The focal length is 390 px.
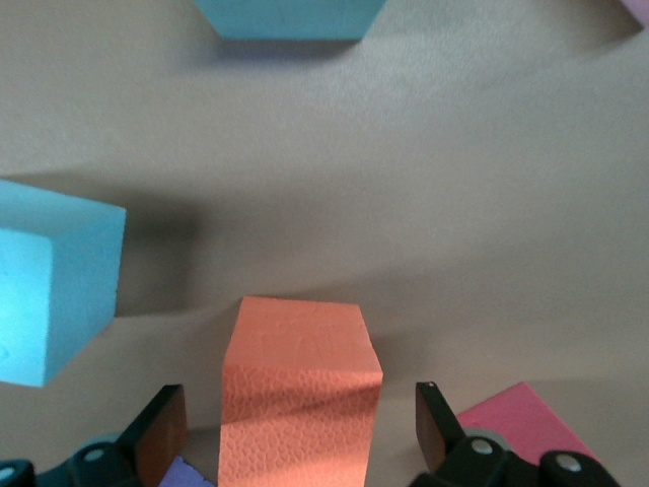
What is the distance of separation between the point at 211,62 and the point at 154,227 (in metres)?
0.08

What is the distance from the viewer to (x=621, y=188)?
19.4 centimetres

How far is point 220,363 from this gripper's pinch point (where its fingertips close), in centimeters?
6.3

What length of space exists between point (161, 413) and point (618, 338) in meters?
0.23

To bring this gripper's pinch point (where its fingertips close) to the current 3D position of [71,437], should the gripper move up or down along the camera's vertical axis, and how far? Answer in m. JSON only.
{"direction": "down", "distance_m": 0.046}

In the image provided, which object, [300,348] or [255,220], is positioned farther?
[255,220]

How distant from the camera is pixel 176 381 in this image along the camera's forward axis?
209mm

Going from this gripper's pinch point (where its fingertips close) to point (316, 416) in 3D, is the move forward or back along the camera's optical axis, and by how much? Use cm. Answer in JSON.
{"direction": "back", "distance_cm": 2.2}

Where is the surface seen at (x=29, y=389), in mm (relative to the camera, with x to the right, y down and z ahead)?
(-157, 76, 205)

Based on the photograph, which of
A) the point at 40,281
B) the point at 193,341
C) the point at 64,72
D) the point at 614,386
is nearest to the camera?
the point at 40,281

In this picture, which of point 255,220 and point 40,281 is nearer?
point 40,281

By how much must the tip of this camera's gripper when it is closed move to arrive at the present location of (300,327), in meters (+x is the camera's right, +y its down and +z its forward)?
(0.000, -0.025, 0.003)

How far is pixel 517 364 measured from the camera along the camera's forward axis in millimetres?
218

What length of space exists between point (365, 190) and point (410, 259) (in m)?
0.04

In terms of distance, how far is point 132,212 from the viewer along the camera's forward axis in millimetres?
184

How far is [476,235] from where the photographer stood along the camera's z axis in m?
0.20

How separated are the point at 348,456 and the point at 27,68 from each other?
0.679 feet

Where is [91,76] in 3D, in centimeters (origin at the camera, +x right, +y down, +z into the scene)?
(-10.2, -7.3, 16.8)

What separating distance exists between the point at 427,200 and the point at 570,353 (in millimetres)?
124

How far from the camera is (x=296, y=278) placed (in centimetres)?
19.7

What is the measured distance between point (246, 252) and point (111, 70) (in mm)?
99

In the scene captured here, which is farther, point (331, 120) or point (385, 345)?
point (385, 345)

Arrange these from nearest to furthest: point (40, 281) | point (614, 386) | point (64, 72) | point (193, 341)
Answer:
point (40, 281), point (64, 72), point (193, 341), point (614, 386)

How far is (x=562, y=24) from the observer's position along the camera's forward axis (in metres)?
0.17

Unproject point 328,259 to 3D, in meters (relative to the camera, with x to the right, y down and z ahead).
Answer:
(0.001, 0.007, 0.195)

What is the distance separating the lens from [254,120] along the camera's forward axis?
0.18 meters

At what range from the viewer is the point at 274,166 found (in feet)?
0.60
